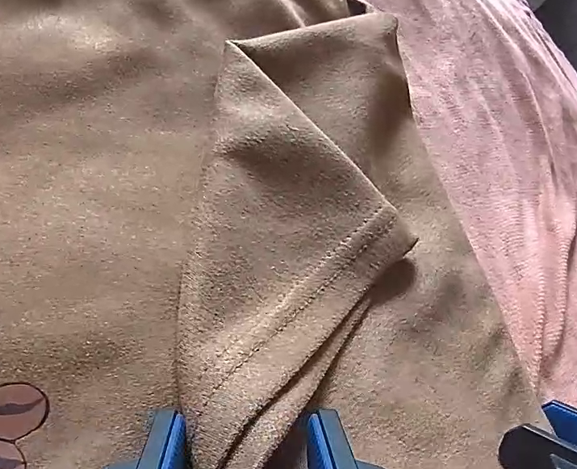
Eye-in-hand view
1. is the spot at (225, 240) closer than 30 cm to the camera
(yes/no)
Yes
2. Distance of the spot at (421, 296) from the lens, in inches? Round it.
Close to 7 in.
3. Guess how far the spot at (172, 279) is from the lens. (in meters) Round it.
0.14 m, roughly.
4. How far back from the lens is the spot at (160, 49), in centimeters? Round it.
The spot at (160, 49) sits about 18 cm away.
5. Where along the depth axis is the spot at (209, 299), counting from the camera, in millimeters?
It's 132 mm away.
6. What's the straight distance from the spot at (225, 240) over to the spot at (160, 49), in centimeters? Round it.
It's about 9 cm.
